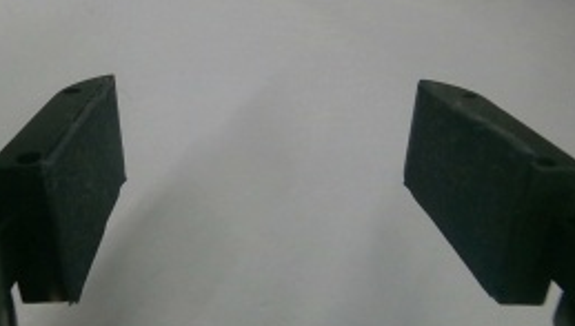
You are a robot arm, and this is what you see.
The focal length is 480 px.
I want to know how far the point at column 87, row 202 is from the camera. Don't use digits.
Eight centimetres.

I want to know how far the point at column 32, row 249 is from the camera. Don't use digits.
Seven centimetres.

I want to know how far the point at column 283, row 300 is from the camera. Don't use digits.
Thirteen centimetres.

I want to know how far the point at column 513, row 207 is from the camera. Don't use digits.
Eight centimetres.

I want to know how far the point at column 263, row 140 is from the camera. Don't use digits.
Fifteen centimetres.

